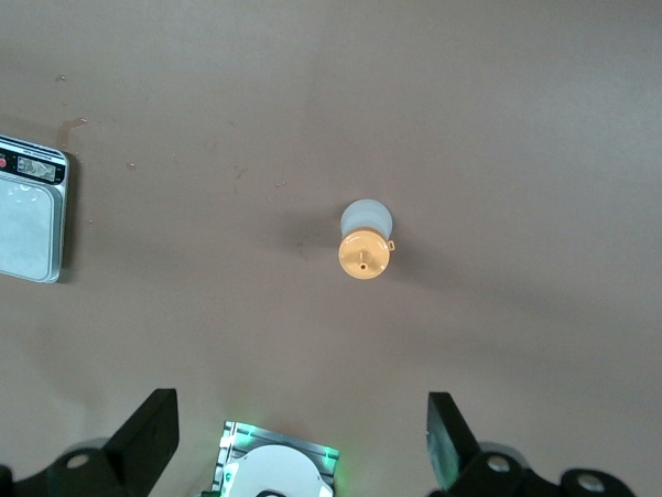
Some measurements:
I'm trying to tell which is farther from the camera, the point at (322, 429) or the point at (367, 115).
A. the point at (322, 429)
B. the point at (367, 115)
-> A
For the point at (63, 211) and the point at (230, 424), whose distance to the camera is larger?
A. the point at (63, 211)
B. the point at (230, 424)
-> B
What's the camera depth reading for the point at (507, 424)?
A. 16.3 inches
B. 25.9 inches
C. 10.3 inches
-> B
So how far away from us is the point at (86, 279) in this picture?
A. 12.9 inches
B. 51.9 inches
C. 25.9 inches
D. 103.9 inches
-> C
From this vantage point, how far off is the point at (143, 468)?
A. 2.3 inches
B. 4.9 inches
-> B
